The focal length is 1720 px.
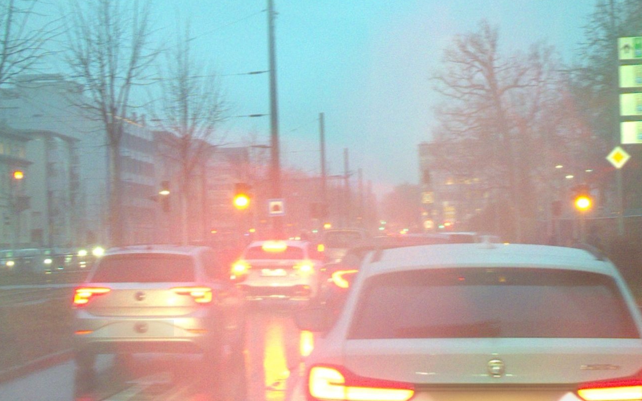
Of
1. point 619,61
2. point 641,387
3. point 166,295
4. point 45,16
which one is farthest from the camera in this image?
point 619,61

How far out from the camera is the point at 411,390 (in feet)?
23.3

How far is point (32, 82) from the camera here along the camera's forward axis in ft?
75.4

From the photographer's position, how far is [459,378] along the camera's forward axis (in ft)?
23.3

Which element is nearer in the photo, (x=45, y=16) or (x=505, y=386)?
(x=505, y=386)

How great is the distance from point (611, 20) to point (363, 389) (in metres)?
35.8

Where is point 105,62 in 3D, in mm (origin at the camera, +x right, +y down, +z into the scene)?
(-4213, -2677, 33800)

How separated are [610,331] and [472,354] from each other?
22.9 inches

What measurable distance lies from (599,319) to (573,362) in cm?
21

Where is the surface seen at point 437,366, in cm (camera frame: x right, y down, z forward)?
(48, 69, 713)

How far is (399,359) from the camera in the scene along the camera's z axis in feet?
23.5

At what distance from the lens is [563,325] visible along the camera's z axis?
7.14 metres

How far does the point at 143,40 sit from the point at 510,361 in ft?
89.0

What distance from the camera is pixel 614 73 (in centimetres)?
3446

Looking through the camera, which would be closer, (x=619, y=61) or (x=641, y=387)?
(x=641, y=387)

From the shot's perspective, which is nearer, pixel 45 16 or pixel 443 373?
pixel 443 373

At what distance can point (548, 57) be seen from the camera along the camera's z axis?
34.6m

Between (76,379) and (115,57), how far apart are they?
15.3 metres

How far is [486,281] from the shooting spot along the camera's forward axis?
23.8ft

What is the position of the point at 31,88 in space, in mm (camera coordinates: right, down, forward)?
(-3881, -1496, 23193)

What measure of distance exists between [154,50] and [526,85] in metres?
7.54

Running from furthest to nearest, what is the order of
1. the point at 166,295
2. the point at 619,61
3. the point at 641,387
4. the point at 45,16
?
the point at 619,61 > the point at 45,16 > the point at 166,295 > the point at 641,387

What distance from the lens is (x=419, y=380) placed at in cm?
713
